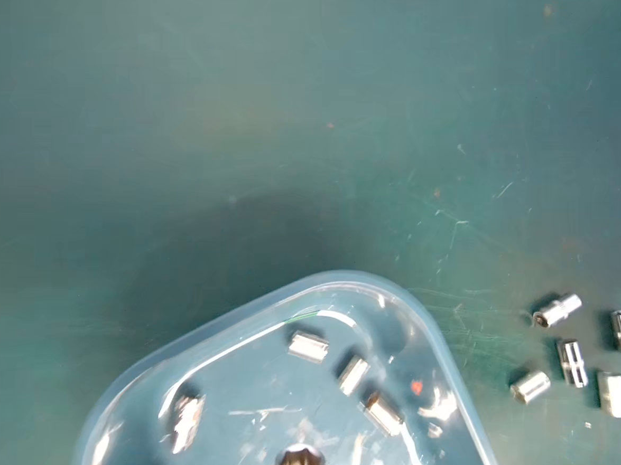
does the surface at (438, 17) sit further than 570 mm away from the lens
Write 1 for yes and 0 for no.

0

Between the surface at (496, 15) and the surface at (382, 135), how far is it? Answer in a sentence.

Measured in 3D, the distance from the surface at (382, 135) to the surface at (496, 15) is 111 mm.

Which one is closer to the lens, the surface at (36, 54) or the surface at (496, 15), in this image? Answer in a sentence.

In the depth comparison of the surface at (36, 54) and the surface at (496, 15), the closer one is the surface at (36, 54).

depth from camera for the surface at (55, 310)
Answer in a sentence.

The camera is separated from the surface at (55, 310) by 196 mm.

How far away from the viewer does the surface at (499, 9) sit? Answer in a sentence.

The surface at (499, 9) is at a depth of 250 mm.

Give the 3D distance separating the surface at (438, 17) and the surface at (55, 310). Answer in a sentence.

The 3D distance between the surface at (438, 17) and the surface at (55, 310) comes to 291 mm.

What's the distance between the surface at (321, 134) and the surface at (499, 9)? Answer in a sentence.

The surface at (321, 134) and the surface at (499, 9) are 146 mm apart.

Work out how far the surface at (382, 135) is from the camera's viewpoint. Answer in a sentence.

The surface at (382, 135) sits 231 mm from the camera.

